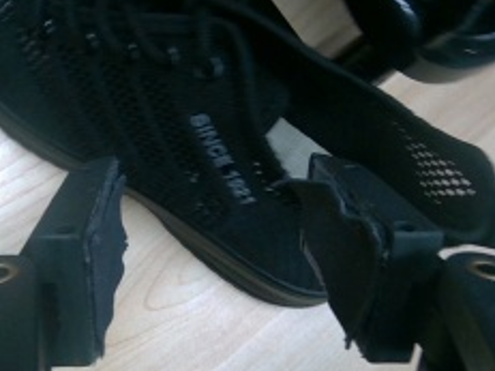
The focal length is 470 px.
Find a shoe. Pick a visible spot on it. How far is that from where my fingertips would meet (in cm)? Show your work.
Where the fingertips would meet: at (200, 179), depth: about 10.8 cm
Shoe: at (118, 58), depth: about 17.9 cm
Ahead = object depth - fingertip depth = 17.9 - 10.8 = 7.1 cm
Right of the fingertips: about -2.8 cm
Down from the fingertips: about -4.9 cm
Straight-line distance = sqrt(ahead^2 + right^2 + down^2) = sqrt(7.1^2 + (-2.8)^2 + (-4.9)^2) = 9.1 cm
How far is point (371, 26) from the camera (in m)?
0.164
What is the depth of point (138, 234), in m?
0.242
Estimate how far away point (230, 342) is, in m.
0.243
